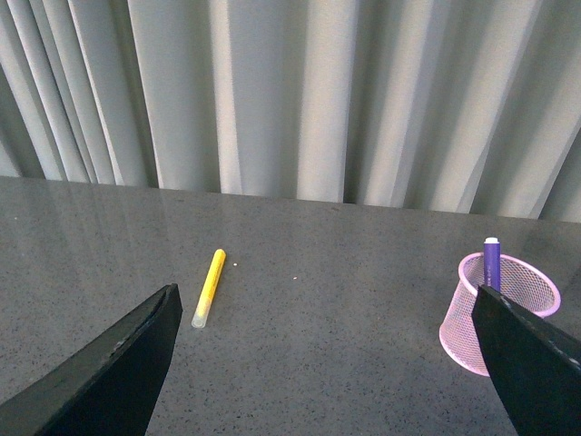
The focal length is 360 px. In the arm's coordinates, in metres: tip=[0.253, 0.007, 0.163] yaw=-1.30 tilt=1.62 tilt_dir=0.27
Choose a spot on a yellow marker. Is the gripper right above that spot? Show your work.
Yellow marker: pixel (198, 322)
Going straight down, the gripper lands: below the image
Error right in the image ≈ -0.105 m
Error up in the image ≈ 0.231 m
Image right, in the arm's axes = (cos(yaw), sin(yaw)) = (cos(-1.30), sin(-1.30)) = (0.267, -0.964)
Image up, in the arm's axes = (-sin(yaw), cos(yaw)) = (0.964, 0.267)
Move = error right × image right + error up × image up = -0.105 × (0.267, -0.964) + 0.231 × (0.964, 0.267) = (0.195, 0.163) m
New position = tip + move = (0.253, 0.007) + (0.195, 0.163) = (0.448, 0.170) m
Distance to move = √(0.195² + 0.163²) = 0.254 m
Lined up (within 0.02 m)? 0.254 ≥ 0.02, so no
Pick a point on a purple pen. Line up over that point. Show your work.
Purple pen: pixel (491, 244)
Going straight down, the gripper lands: below the image
Error right in the image ≈ 0.198 m
Error up in the image ≈ 0.232 m
Image right, in the arm's axes = (cos(yaw), sin(yaw)) = (cos(-1.30), sin(-1.30)) = (0.267, -0.964)
Image up, in the arm's axes = (-sin(yaw), cos(yaw)) = (0.964, 0.267)
Move = error right × image right + error up × image up = 0.198 × (0.267, -0.964) + 0.232 × (0.964, 0.267) = (0.277, -0.129) m
New position = tip + move = (0.253, 0.007) + (0.277, -0.129) = (0.530, -0.122) m
Distance to move = √(0.277² + (-0.129)²) = 0.306 m
Lined up before the move (within 0.02 m)? 0.306 ≥ 0.02, so no
